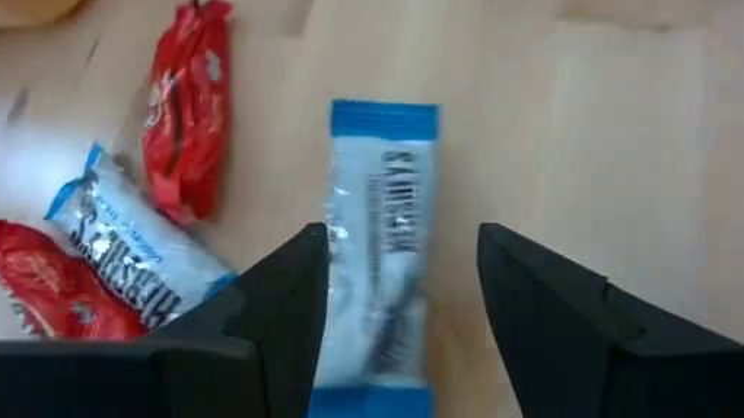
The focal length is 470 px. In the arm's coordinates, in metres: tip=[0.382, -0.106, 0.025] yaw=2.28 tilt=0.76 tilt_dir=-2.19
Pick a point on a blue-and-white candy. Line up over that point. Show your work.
Blue-and-white candy: pixel (381, 232)
Spot straight below the gripper: (416, 257)
Error right in the image ~ -0.009 m
Error up in the image ~ 0.008 m
Image right, in the arm's axes = (cos(yaw), sin(yaw)) = (cos(2.28), sin(2.28)) = (-0.651, 0.759)
Image up, in the arm's axes = (-sin(yaw), cos(yaw)) = (-0.759, -0.651)
Move = error right * image right + error up * image up = -0.009 * (-0.651, 0.759) + 0.008 * (-0.759, -0.651) = (0.000, -0.012) m
Target = tip + move = (0.382, -0.106) + (0.000, -0.012) = (0.382, -0.118) m
Distance to move = sqrt(0.000**2 + (-0.012)**2) = 0.012 m
Lined up to begin with (within 0.02 m)? 0.012 < 0.02, so yes
